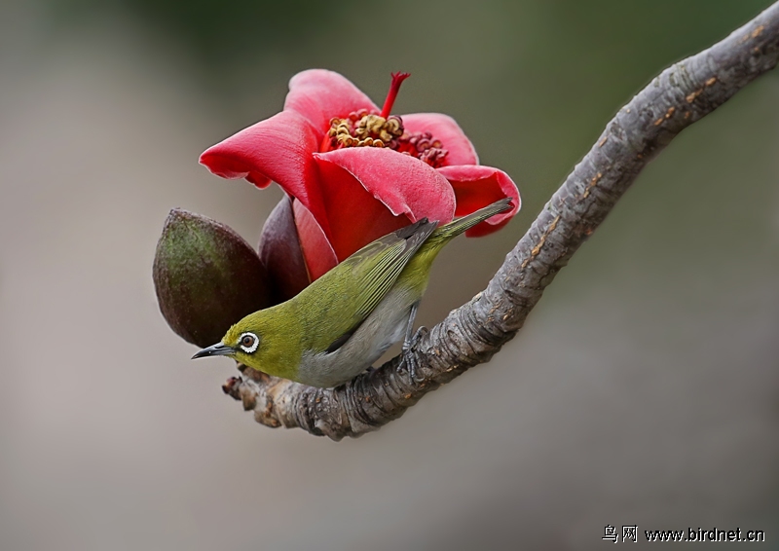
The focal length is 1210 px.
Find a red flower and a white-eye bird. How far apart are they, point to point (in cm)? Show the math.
Red flower: pixel (352, 174), depth ~ 31.1 cm
White-eye bird: pixel (348, 309), depth ~ 37.0 cm
Gap in the image plane ~ 3.6 cm
Depth gap = 37.0 - 31.1 = 5.9 cm
Total distance = sqrt(gap in the image plane**2 + depth gap**2) = sqrt(3.6**2 + 5.9**2) = 6.9 cm
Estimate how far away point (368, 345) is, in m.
0.361
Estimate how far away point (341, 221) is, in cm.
33.4
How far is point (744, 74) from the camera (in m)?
0.253
